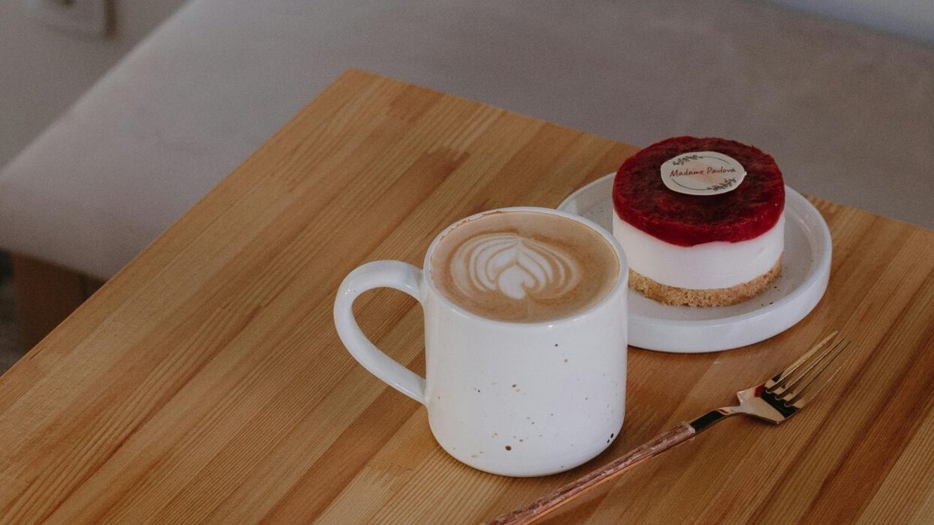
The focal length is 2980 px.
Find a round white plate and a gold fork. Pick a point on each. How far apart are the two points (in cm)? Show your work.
Round white plate: at (732, 316), depth ≈ 131.2 cm
Gold fork: at (745, 405), depth ≈ 127.7 cm
Difference across the image ≈ 3.6 cm
Depth difference = 131.2 − 127.7 = 3.5 cm
Total distance = √(difference across the image² + depth difference²) = √(3.6² + 3.5²) = 5.0 cm
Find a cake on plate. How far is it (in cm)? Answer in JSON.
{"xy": [699, 220], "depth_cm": 130.3}
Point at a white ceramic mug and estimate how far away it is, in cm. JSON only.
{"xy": [507, 357], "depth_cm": 119.6}
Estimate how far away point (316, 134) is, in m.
1.446
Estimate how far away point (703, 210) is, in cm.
130.9
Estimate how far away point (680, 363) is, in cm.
130.6
